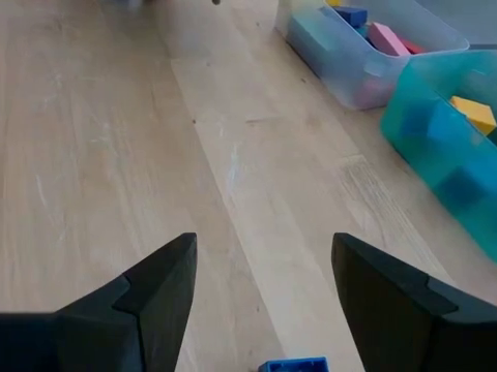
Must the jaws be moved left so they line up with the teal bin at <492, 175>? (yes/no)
No

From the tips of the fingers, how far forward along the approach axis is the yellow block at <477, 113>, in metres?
About 0.227 metres

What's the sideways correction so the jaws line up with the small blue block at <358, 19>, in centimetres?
12.8 centimetres to the right

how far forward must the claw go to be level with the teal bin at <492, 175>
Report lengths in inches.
About 5.2 inches

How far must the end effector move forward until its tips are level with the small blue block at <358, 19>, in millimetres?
About 317 millimetres

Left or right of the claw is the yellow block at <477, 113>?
Right

